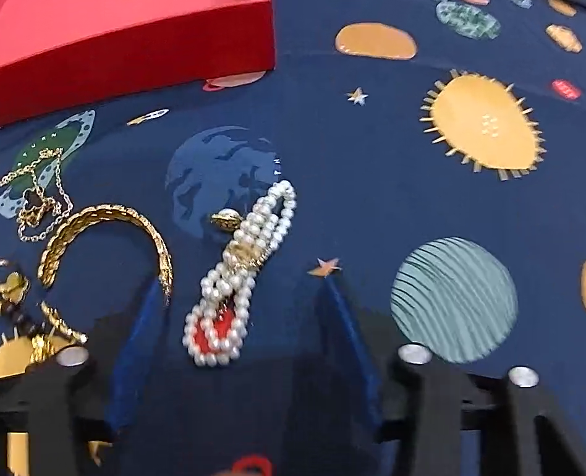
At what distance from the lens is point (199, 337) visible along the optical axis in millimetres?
127

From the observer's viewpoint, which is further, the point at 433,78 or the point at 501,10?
the point at 501,10

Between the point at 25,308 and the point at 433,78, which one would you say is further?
the point at 433,78

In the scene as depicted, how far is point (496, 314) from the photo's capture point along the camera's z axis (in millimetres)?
128

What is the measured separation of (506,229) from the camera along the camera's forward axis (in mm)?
144

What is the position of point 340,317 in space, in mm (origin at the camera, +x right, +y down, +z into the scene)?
(13, 22, 104)

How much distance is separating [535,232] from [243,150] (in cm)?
13.5

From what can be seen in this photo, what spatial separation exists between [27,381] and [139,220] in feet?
0.302

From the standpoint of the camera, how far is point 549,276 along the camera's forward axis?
13.3cm

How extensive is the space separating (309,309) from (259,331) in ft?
0.062

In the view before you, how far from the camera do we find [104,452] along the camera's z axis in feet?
0.348

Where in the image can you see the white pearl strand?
[237, 276]

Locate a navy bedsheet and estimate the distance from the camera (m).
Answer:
(367, 156), 0.163 m

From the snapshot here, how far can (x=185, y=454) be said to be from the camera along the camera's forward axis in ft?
0.355

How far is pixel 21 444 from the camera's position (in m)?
0.102

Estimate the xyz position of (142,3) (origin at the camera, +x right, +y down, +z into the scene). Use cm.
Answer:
(-10.2, -16.2, 21.5)

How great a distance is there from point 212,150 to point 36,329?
107 millimetres

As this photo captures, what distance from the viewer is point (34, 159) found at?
16.5 cm

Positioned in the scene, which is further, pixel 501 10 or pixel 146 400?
pixel 501 10
